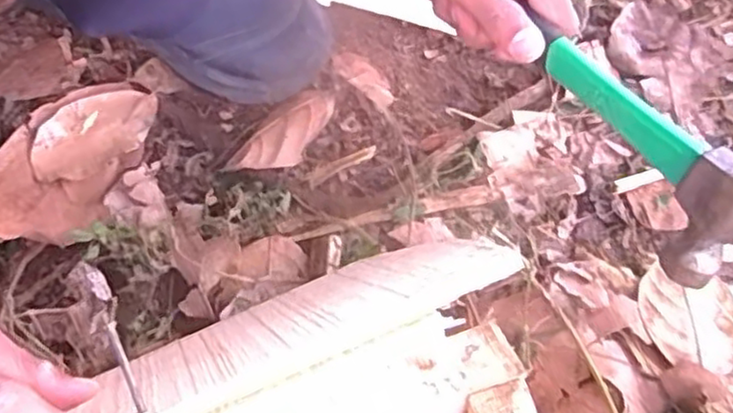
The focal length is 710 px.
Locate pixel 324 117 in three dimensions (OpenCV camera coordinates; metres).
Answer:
(-0.028, -0.057, 0.448)

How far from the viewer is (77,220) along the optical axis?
0.418m

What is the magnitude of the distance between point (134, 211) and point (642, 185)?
29.8 cm

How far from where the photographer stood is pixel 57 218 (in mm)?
415

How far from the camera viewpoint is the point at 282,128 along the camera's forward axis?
17.08 inches

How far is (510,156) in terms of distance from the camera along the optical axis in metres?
0.423

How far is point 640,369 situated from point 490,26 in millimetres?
184

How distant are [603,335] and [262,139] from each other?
0.721 feet

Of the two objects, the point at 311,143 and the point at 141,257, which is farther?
the point at 311,143

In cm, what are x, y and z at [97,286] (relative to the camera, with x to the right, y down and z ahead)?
(-14.5, 4.2, 37.6)

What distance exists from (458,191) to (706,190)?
0.137 m

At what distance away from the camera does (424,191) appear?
0.411 m

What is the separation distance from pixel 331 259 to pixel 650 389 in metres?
0.171

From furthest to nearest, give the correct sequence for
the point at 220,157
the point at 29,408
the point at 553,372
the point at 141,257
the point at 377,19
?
the point at 377,19, the point at 220,157, the point at 141,257, the point at 553,372, the point at 29,408

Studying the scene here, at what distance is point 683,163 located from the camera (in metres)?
0.318

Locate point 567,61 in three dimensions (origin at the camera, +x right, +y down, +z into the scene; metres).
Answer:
(0.101, -0.074, 0.356)

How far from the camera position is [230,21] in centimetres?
43.6

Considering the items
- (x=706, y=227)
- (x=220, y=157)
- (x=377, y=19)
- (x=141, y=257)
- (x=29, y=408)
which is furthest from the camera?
(x=377, y=19)

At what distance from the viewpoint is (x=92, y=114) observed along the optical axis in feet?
1.448

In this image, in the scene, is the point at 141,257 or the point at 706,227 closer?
the point at 706,227

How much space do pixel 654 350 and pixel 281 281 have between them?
7.59 inches

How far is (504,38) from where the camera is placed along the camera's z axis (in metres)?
0.361

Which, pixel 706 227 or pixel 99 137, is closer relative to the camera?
pixel 706 227
